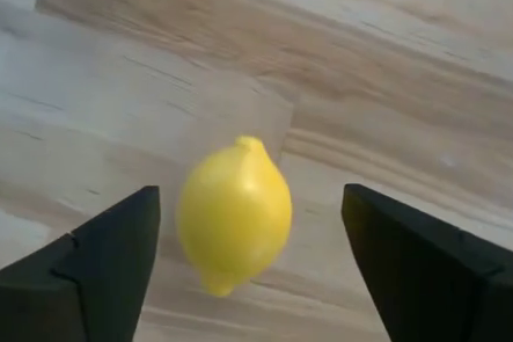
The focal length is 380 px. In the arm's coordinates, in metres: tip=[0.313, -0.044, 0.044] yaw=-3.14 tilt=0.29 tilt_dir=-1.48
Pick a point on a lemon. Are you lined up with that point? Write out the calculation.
Lemon: at (233, 215)
Where the gripper would land: (255, 182)
Gap right in the picture ≈ -0.008 m
Gap up in the picture ≈ -0.011 m
Picture right, in the arm's axes = (cos(yaw), sin(yaw)) = (cos(-3.14), sin(-3.14)) = (-1.000, -0.002)
Picture up, in the arm's axes = (-sin(yaw), cos(yaw)) = (0.002, -1.000)
Move = gap right * picture right + gap up * picture up = -0.008 * (-1.000, -0.002) + (-0.011) * (0.002, -1.000) = (0.008, 0.011) m
Target = tip + move = (0.313, -0.044) + (0.008, 0.011) = (0.321, -0.033) m
Distance to move = sqrt(0.008^2 + 0.011^2) = 0.014 m
Lined up (within 0.02 m)? 0.014 < 0.02, so yes
